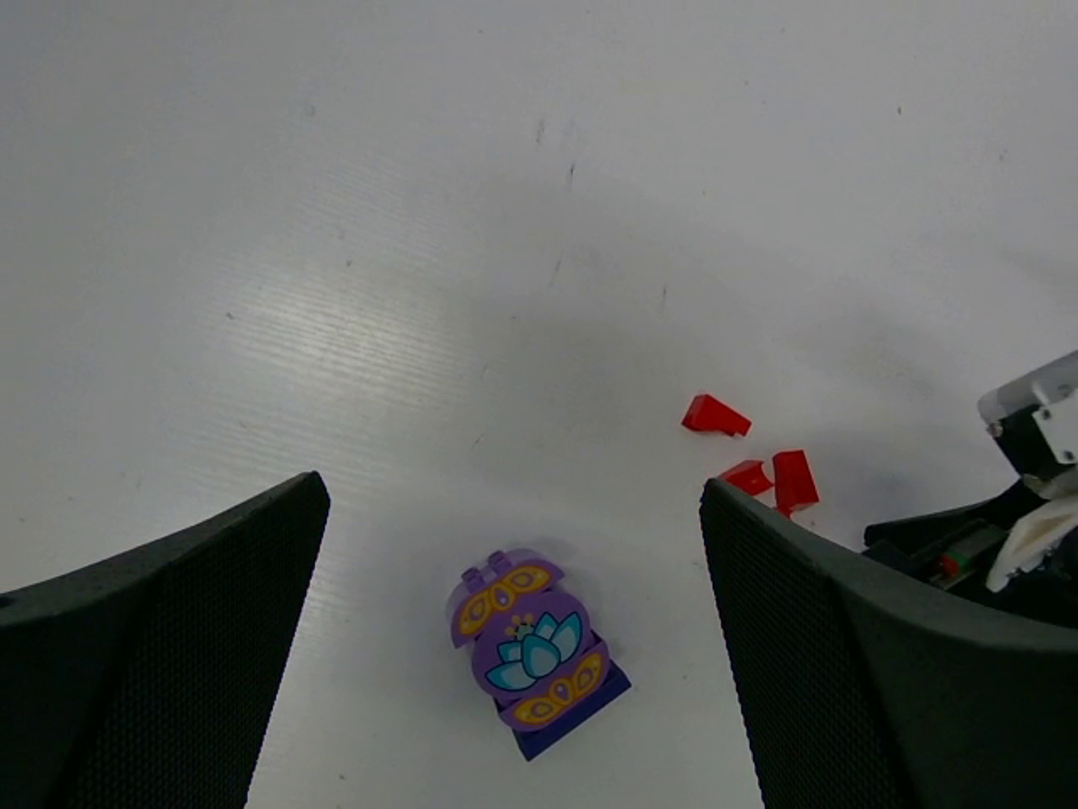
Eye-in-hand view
I'm about to grab the purple lego at (x=548, y=673). How wide is it? I need it in inches. Leave out the unit.
2.4

From end to end, how long is the purple lego at (x=548, y=673)? I need it in inches. Leave out the unit.
3.5

How far off is the small red lego at (x=709, y=417) from the purple lego at (x=548, y=673)? I need it in inches. Leave out the unit.
6.3

